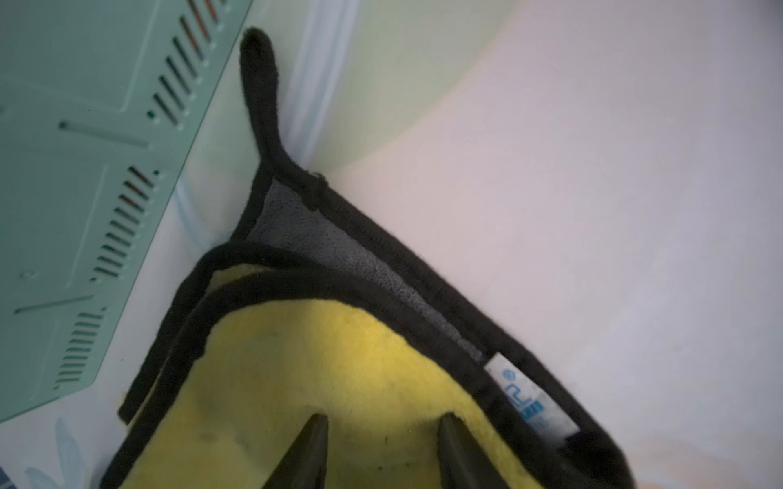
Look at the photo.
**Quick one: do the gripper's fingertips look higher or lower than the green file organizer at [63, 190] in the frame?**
lower

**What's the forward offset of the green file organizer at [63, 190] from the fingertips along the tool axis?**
0.028 m

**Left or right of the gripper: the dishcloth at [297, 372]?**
left

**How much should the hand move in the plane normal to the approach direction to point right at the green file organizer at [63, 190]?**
left: 0.107 m, up: 0.066 m

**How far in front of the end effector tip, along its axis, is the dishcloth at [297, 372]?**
0.006 m

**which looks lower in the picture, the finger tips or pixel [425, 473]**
pixel [425, 473]

